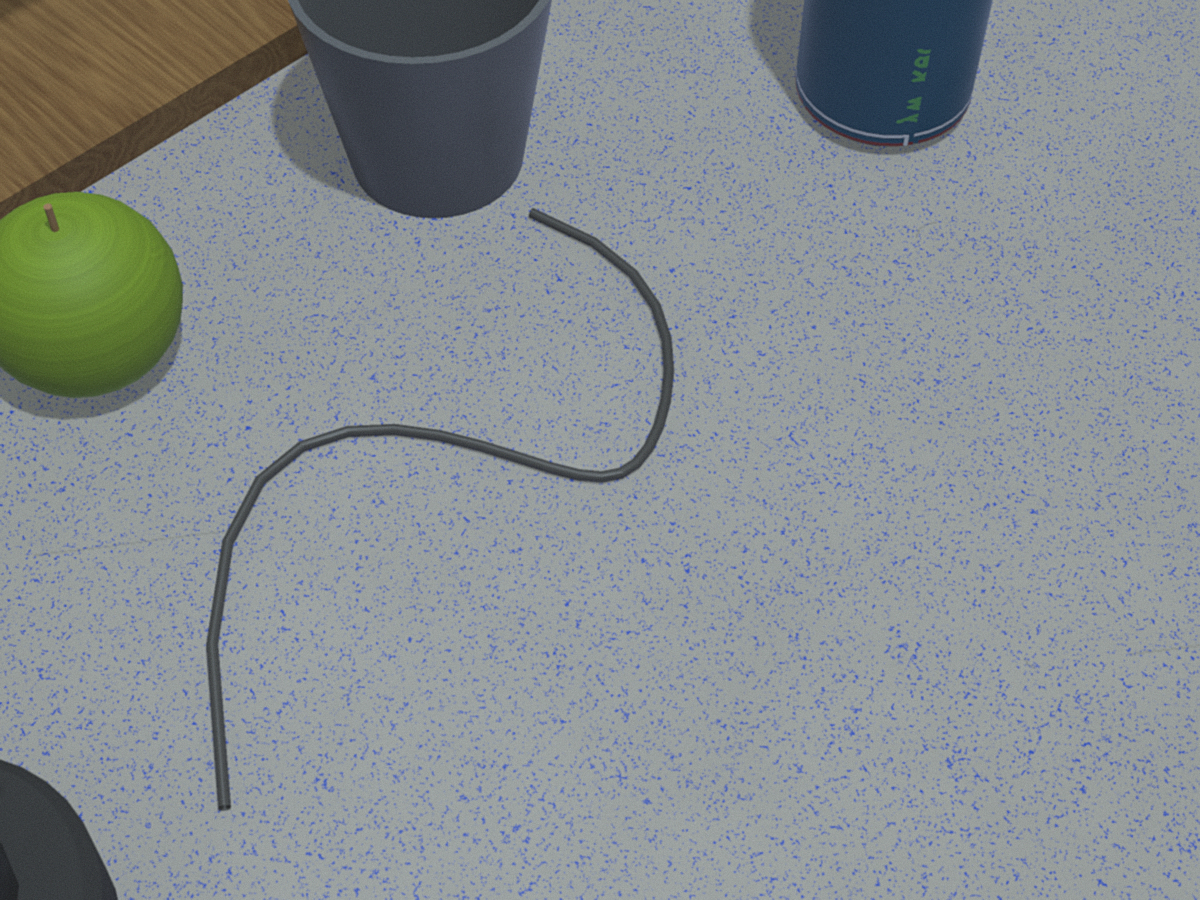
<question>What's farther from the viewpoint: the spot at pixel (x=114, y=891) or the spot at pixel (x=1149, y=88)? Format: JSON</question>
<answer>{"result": "spot at pixel (x=1149, y=88)"}</answer>
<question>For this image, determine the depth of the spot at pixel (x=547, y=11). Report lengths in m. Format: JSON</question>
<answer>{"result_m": 0.616}</answer>
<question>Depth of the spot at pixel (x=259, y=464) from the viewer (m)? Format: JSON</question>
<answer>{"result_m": 0.604}</answer>
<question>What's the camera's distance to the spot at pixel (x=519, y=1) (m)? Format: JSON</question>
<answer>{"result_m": 0.654}</answer>
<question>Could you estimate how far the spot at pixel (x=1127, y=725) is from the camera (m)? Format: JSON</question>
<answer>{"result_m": 0.549}</answer>
